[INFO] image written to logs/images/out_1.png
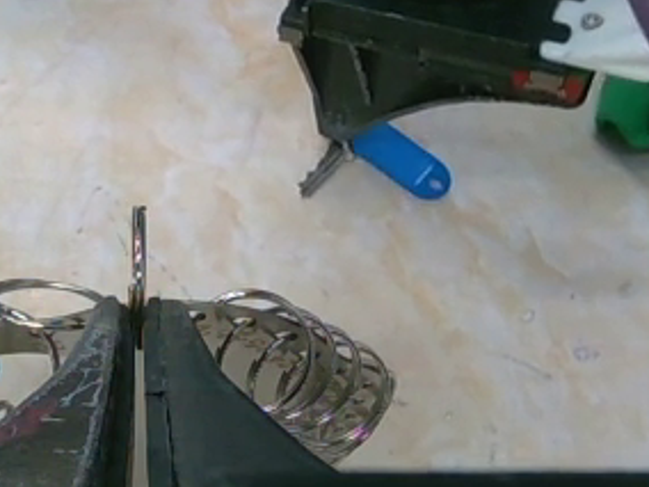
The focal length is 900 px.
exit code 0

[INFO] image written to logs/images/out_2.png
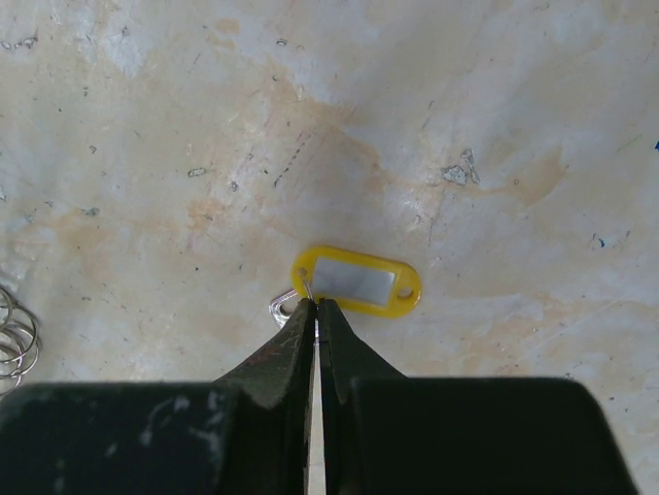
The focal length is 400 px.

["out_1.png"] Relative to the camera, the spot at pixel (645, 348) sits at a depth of 376 mm.
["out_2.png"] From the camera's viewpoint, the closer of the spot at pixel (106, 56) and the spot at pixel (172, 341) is the spot at pixel (106, 56).
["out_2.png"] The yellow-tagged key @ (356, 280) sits 150 mm from the camera.
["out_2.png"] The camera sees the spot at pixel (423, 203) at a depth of 137 mm.
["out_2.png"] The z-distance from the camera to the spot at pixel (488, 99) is 122 mm.
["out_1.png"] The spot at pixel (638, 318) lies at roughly 382 mm from the camera.
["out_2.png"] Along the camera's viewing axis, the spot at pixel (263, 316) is 158 mm out.
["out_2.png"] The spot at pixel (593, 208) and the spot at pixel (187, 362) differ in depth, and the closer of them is the spot at pixel (593, 208).
